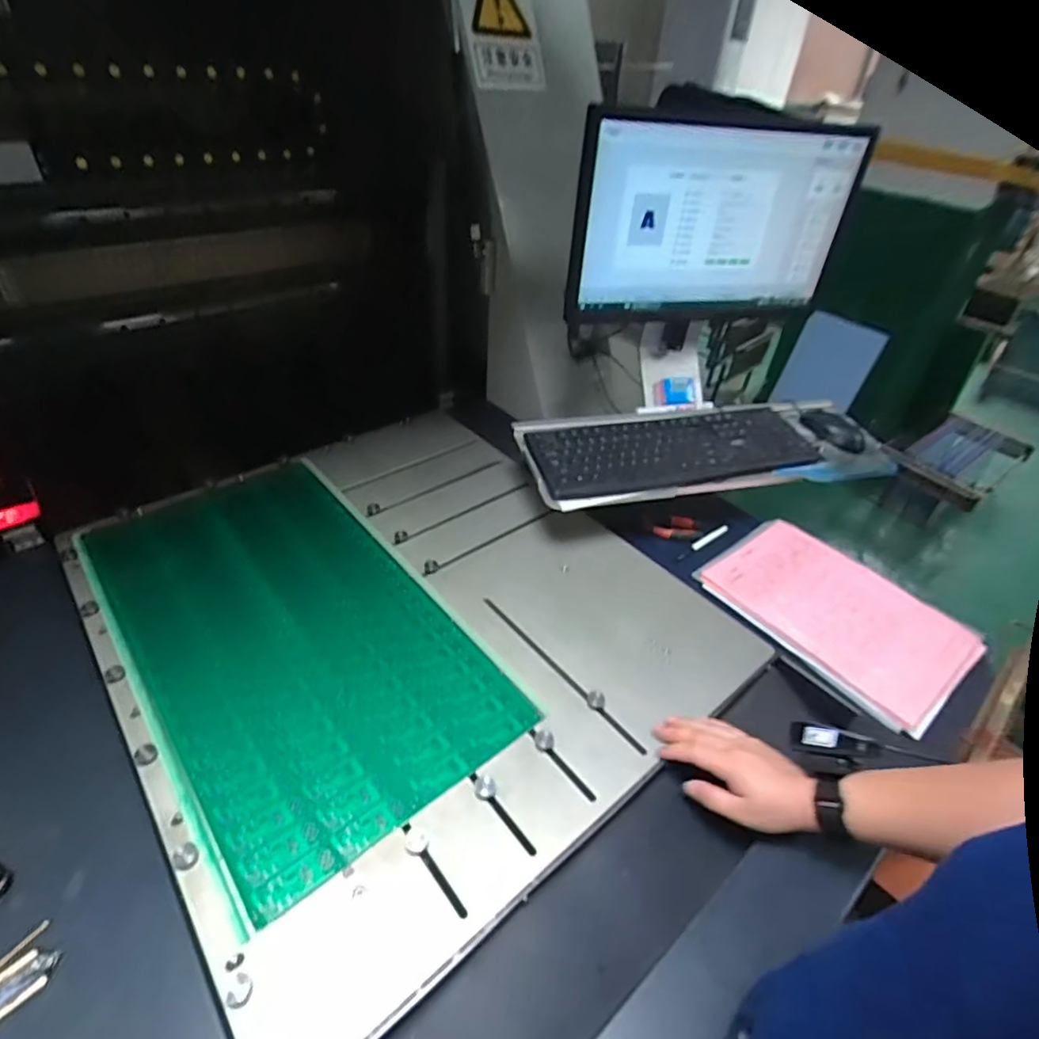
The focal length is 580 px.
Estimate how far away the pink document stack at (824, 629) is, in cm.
78.9
